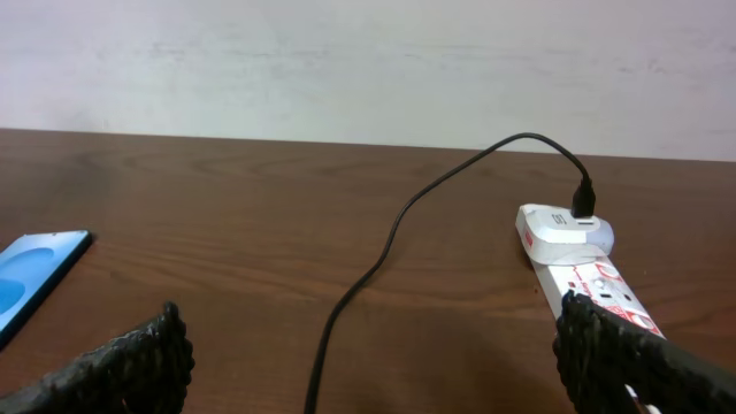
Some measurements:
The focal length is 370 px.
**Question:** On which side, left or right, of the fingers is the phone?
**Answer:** left

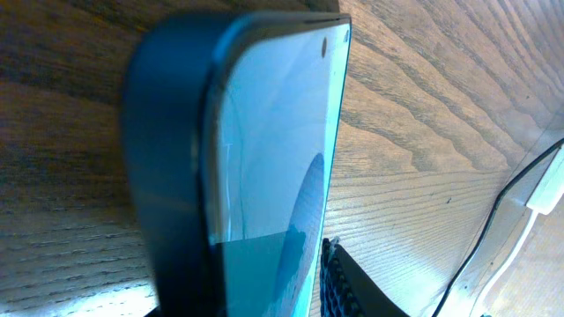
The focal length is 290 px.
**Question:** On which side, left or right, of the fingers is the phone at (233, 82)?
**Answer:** left

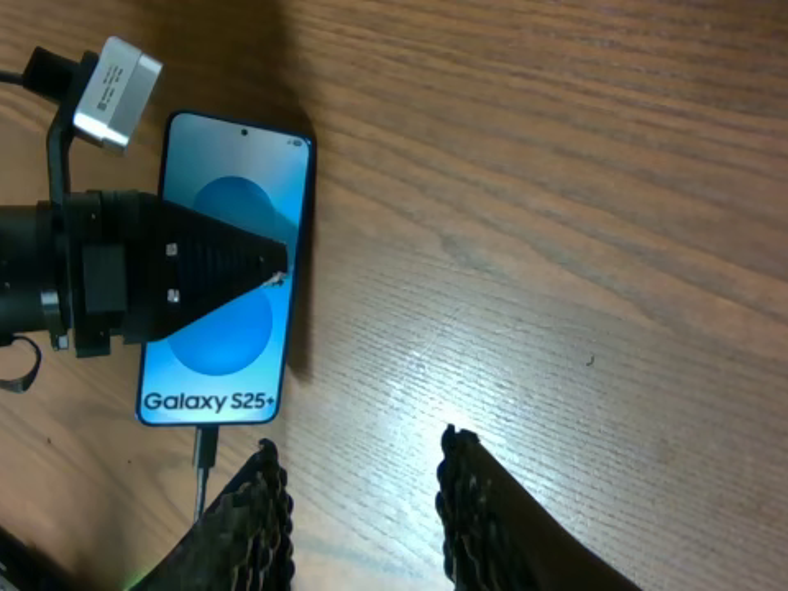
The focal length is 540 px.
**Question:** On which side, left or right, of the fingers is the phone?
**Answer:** left

